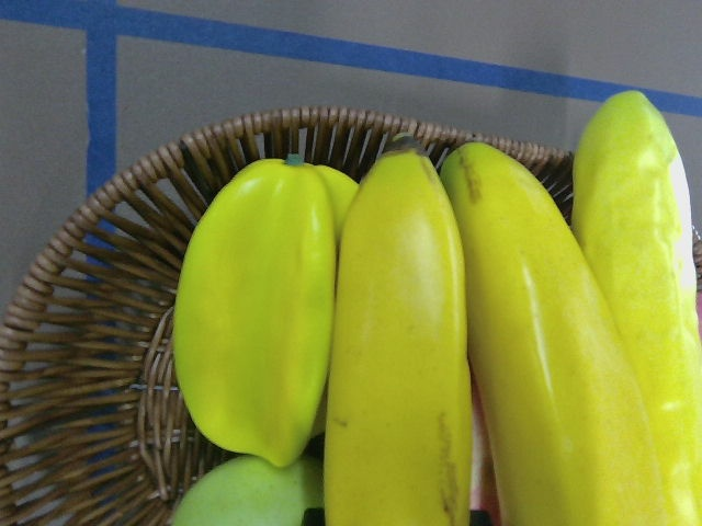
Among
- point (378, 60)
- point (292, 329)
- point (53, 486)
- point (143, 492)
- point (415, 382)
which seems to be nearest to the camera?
point (415, 382)

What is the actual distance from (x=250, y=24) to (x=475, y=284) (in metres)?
0.140

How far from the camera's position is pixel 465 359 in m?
0.127

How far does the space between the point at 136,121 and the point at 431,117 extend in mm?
124

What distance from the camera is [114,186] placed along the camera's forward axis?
15.4 cm

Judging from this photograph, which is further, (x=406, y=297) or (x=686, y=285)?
(x=686, y=285)

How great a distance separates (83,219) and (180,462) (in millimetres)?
107

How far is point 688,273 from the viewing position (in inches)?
6.14

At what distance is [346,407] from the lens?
12.4 cm

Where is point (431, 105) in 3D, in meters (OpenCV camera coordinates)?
(0.036, -0.070, 0.228)

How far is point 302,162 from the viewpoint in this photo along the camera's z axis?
15.5 cm

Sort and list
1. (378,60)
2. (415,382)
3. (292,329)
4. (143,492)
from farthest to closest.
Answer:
(378,60) → (143,492) → (292,329) → (415,382)

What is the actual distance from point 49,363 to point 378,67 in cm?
17.1

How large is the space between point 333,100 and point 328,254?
99 millimetres

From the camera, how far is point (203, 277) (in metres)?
0.145

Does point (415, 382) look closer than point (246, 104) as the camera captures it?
Yes

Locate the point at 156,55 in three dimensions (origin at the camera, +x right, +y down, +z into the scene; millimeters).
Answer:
(-74, -78, 192)

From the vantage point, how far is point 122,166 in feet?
0.631

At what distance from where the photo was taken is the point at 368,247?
13.1 centimetres

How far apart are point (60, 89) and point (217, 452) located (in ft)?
0.496

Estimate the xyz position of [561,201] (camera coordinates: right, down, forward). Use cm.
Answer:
(8.4, -2.4, 20.2)

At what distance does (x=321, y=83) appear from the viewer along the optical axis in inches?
8.35

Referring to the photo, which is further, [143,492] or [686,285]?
[143,492]
